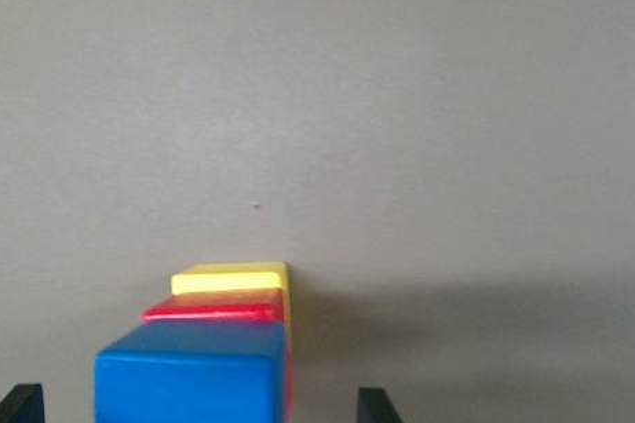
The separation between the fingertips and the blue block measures three centimetres.
